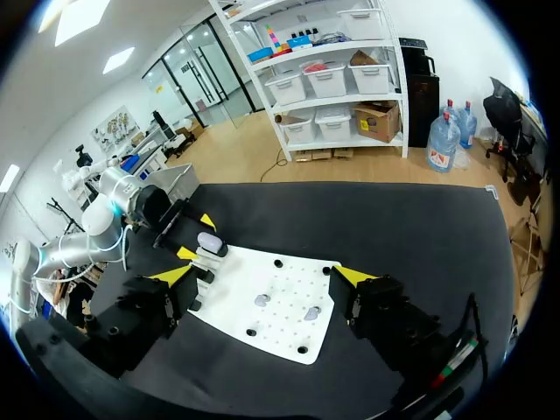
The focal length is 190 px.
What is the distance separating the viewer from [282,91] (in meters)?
1.261

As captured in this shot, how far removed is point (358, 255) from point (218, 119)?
433.6 centimetres

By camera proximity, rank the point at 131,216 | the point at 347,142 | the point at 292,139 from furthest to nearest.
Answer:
the point at 292,139 > the point at 347,142 > the point at 131,216

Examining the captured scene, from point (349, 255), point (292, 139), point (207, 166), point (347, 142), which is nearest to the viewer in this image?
point (349, 255)

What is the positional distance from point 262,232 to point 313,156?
1.479 meters

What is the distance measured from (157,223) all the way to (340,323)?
371mm

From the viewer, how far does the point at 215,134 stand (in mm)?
3333

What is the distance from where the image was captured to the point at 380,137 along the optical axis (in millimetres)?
1266

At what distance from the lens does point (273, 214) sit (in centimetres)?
38.1

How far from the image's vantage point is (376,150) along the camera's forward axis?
146.4 cm

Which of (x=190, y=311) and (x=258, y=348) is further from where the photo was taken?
(x=190, y=311)

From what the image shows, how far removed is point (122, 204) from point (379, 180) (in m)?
1.508

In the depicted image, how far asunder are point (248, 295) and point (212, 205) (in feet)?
0.949

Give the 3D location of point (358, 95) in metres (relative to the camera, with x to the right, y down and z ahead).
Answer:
(0.648, -0.790, 1.068)

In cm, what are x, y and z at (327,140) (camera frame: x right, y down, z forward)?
(51.5, -56.2, 151.3)

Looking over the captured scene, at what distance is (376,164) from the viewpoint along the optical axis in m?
1.359

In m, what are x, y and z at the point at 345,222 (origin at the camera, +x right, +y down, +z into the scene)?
(0.131, 0.032, 0.302)

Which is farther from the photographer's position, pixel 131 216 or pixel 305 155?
pixel 305 155

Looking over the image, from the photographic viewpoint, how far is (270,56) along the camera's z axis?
111.1 centimetres

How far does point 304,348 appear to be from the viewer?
18.0 centimetres

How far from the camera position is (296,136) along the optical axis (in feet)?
5.292

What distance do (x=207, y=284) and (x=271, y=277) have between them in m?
0.128

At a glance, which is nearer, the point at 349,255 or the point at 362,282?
the point at 362,282
